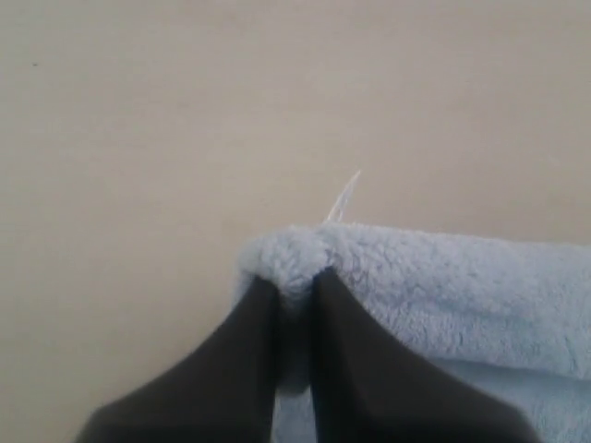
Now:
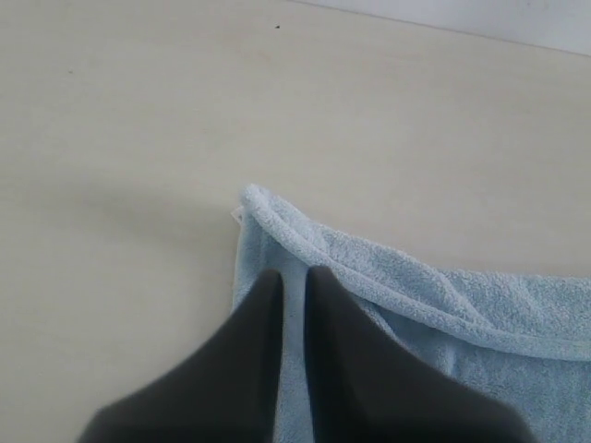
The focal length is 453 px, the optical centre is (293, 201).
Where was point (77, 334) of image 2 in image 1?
[73, 325]
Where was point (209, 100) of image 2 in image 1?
[177, 67]
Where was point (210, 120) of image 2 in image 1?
[181, 89]
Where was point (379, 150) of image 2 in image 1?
[363, 95]
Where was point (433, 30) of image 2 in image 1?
out of view
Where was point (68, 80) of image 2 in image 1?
[30, 68]
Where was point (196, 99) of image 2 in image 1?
[164, 68]
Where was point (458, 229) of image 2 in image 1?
[453, 167]
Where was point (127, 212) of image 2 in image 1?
[108, 196]
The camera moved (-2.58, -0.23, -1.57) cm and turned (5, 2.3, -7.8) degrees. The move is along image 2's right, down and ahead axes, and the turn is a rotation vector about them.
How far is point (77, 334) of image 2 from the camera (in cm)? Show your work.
Same point in image 1: (73, 325)
Lens distortion: small
Corrected for the turn = (73, 325) rotated by (-5, -2.3, 7.8) degrees = (26, 338)
Parallax in x = 26 - 77 = -51 px
Pixels from centre = 26 - 293 = -267 px
Depth = (focal length * move right - pixels from centre * move ahead) / parallax = (453 * (-2.58) - (-267) * (-1.57)) / (-51) = (-1168.74 - 419.19) / (-51) = -1587.93 / (-51) = 31.1 cm
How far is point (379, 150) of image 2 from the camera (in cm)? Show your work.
Same point in image 1: (363, 95)
Lens distortion: small
Corrected for the turn = (363, 95) rotated by (-5, -2.3, 7.8) degrees = (354, 145)
Parallax in x = 354 - 379 = -25 px
Pixels from centre = 354 - 293 = 61 px
Depth = (focal length * move right - pixels from centre * move ahead) / parallax = (453 * (-2.58) - 61 * (-1.57)) / (-25) = (-1168.74 - (-95.77)) / (-25) = -1072.97 / (-25) = 42.9 cm
